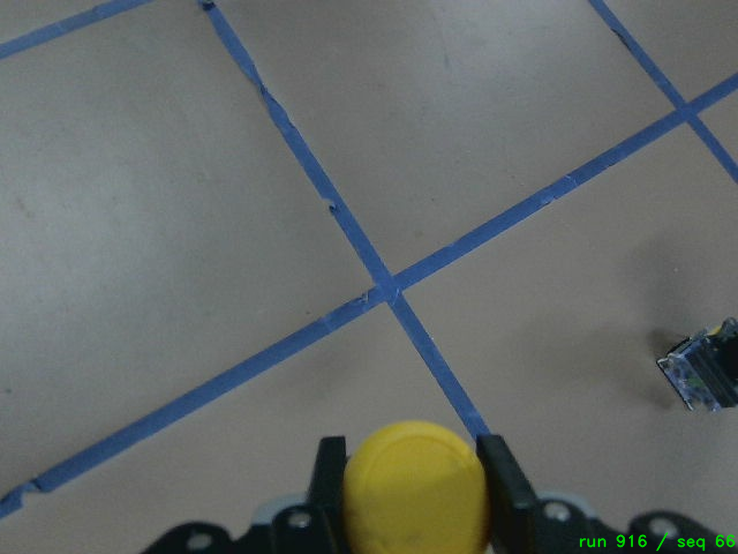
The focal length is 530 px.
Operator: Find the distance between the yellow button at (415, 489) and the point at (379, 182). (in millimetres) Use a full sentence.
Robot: The actual distance between the yellow button at (415, 489) and the point at (379, 182) is close to 217 millimetres.
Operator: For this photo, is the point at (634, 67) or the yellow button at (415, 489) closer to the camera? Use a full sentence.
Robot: Measured from the camera, the closer of the point at (634, 67) and the yellow button at (415, 489) is the yellow button at (415, 489).
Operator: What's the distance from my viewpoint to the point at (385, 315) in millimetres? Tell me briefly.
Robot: The depth of the point at (385, 315) is 298 millimetres.
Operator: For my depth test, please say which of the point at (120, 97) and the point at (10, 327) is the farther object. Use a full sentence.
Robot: Given the point at (120, 97) and the point at (10, 327), the farther one from the lens is the point at (120, 97).
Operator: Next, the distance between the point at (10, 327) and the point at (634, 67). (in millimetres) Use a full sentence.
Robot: The segment joining the point at (10, 327) and the point at (634, 67) has a length of 414 millimetres.
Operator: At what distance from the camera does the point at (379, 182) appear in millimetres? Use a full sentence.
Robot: The camera sees the point at (379, 182) at a depth of 320 millimetres.
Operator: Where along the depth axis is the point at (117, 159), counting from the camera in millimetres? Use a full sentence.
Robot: The estimated depth of the point at (117, 159) from the camera is 306 millimetres.
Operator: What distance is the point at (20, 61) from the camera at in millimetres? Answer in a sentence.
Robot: The distance from the camera to the point at (20, 61) comes out to 317 millimetres.
